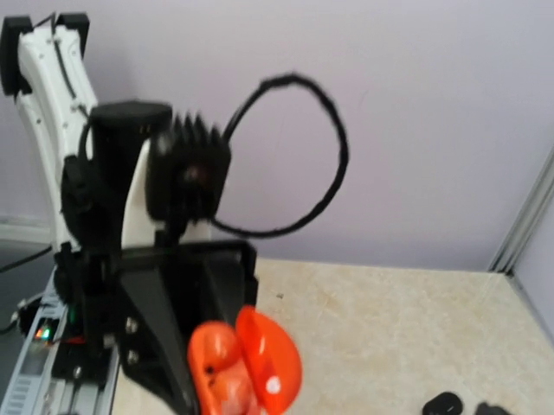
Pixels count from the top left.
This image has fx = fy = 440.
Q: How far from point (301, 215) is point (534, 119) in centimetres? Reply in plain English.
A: Straight line: 45.5 centimetres.
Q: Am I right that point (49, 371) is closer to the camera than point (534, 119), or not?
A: Yes.
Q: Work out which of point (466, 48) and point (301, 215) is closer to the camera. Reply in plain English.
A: Point (466, 48), I think.
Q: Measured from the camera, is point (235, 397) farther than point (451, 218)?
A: No.
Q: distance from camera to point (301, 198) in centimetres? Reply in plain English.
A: It's roughly 76.1 centimetres from the lens.
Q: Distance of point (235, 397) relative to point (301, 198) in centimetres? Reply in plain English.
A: Looks like 61.3 centimetres.
